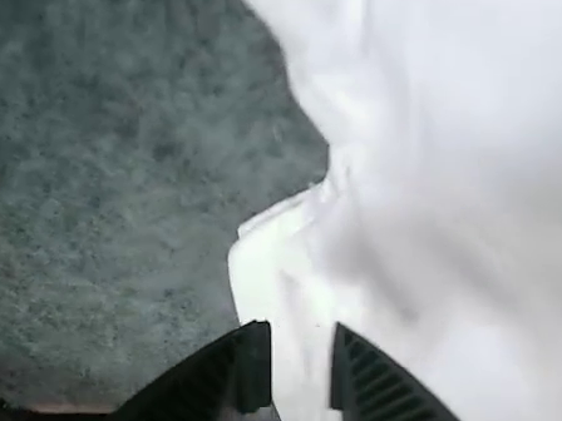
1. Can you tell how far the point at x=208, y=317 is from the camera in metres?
0.175m
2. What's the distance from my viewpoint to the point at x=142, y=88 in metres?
0.135m
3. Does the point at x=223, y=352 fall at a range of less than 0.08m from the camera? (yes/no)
No
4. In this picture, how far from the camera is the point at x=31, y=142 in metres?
0.148m
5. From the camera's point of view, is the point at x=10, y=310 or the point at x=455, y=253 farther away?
The point at x=10, y=310
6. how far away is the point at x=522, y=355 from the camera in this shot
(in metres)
0.163m
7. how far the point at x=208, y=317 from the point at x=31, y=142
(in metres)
0.070m
